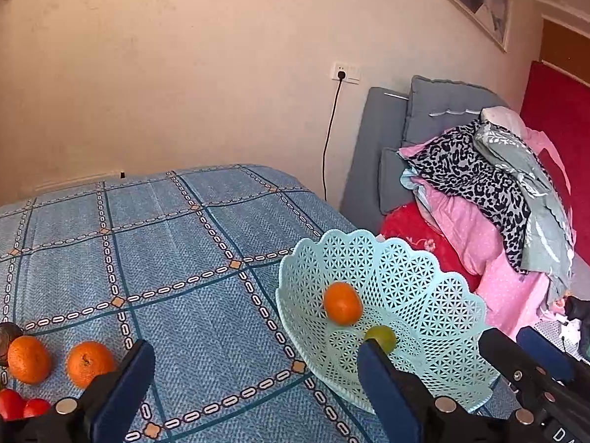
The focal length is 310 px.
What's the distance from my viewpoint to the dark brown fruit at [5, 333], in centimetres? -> Estimated at 19.3 centimetres.
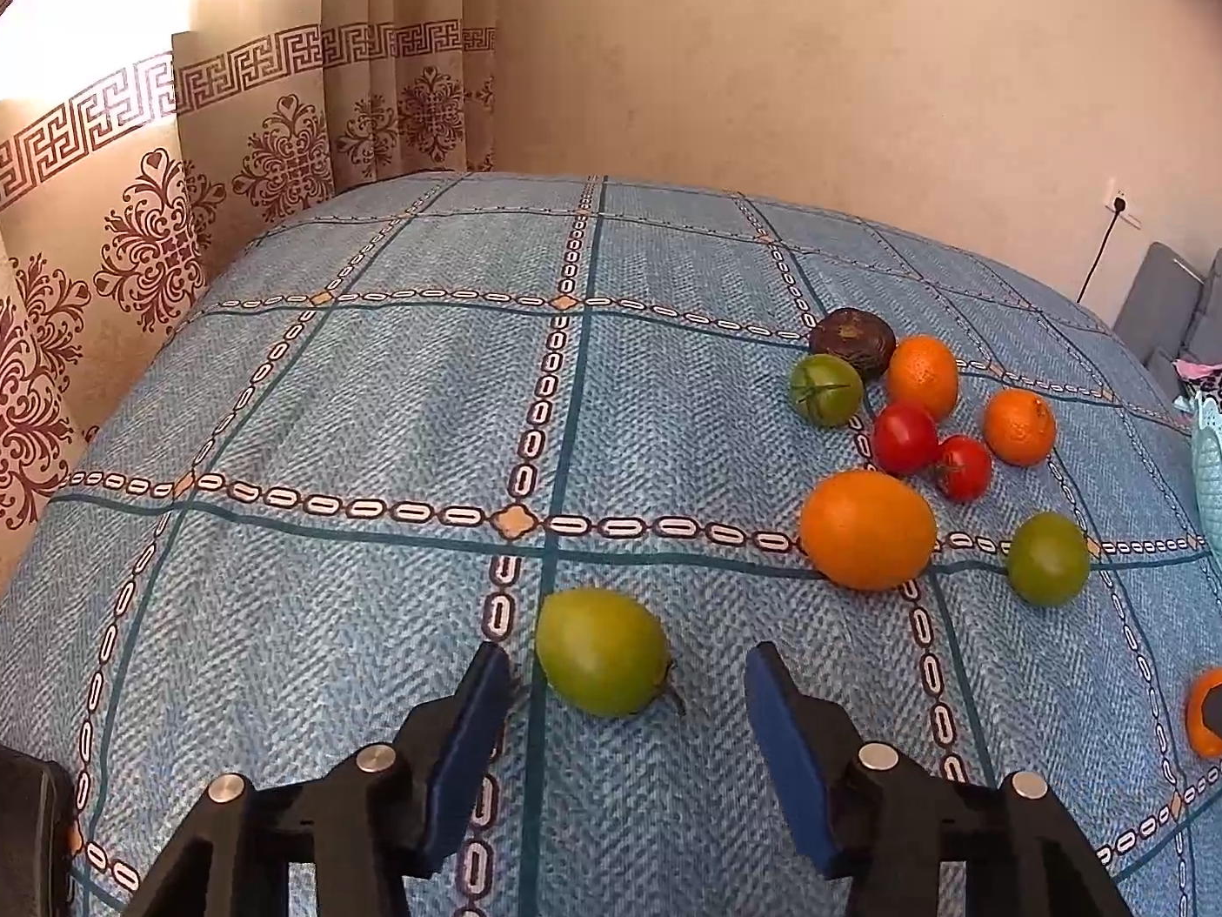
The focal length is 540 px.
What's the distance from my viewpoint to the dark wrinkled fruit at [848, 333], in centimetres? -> Estimated at 22.1 centimetres.
